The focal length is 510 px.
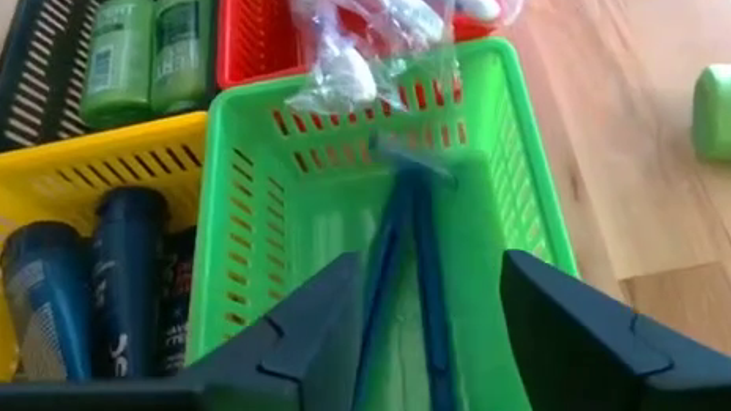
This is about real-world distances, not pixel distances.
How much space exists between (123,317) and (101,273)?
0.02 meters

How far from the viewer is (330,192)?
0.737 feet

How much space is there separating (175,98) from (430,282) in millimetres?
148

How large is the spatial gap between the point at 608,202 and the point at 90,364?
0.640ft

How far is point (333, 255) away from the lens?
0.21 metres

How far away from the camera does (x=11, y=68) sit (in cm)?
23.8

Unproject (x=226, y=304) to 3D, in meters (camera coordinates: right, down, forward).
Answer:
(-0.044, 0.032, 0.167)

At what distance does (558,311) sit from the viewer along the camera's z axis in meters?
0.08

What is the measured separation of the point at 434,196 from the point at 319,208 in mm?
50

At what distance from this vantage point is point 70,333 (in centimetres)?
17.5

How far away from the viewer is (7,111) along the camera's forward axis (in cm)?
23.0

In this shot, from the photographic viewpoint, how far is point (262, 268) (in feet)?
0.63

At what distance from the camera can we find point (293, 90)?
18.5 cm

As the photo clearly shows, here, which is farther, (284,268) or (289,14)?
(289,14)

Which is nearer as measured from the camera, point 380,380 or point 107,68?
point 380,380

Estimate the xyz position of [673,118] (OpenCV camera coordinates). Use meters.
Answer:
(0.129, -0.036, 0.204)

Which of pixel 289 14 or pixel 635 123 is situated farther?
pixel 289 14

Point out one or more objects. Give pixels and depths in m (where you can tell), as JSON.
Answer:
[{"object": "slim blue stick", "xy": [435, 311], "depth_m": 0.188}, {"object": "green basket", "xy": [498, 174]}]
